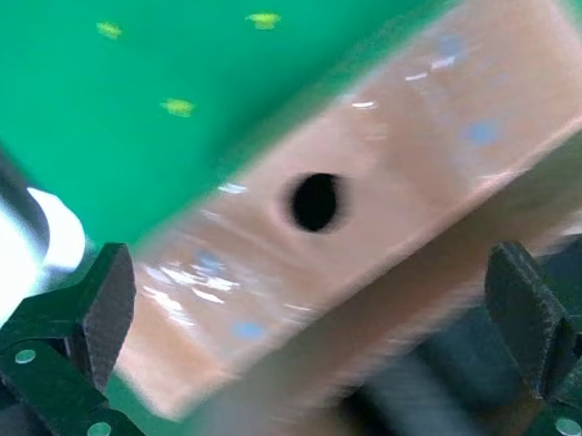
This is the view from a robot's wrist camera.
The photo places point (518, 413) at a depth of 465mm.
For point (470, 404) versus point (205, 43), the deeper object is point (470, 404).
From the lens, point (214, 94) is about 393mm away.
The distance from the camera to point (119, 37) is 382mm.
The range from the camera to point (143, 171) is 414mm.
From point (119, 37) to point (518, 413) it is 426mm.
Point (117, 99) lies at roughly 396mm from the camera.
